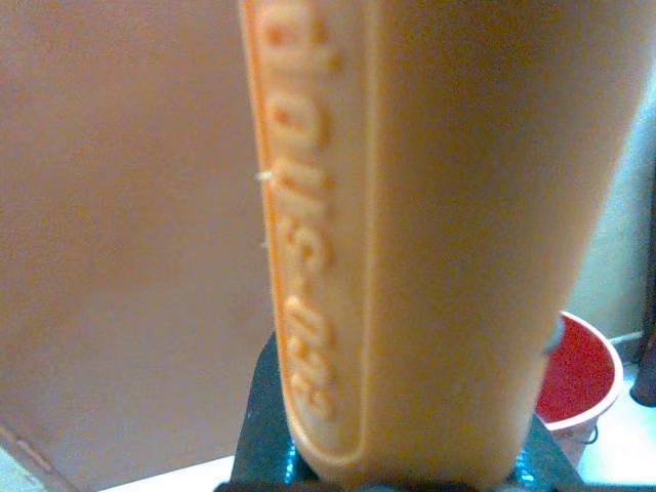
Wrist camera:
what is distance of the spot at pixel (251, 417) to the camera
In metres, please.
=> approximately 0.07 m
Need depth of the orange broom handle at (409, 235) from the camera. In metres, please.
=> approximately 0.05 m
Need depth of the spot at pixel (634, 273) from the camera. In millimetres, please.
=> approximately 879 mm
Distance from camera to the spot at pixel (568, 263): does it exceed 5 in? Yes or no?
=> no
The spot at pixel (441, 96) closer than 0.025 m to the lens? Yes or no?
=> no
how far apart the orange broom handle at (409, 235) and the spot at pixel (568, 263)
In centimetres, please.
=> approximately 2 cm
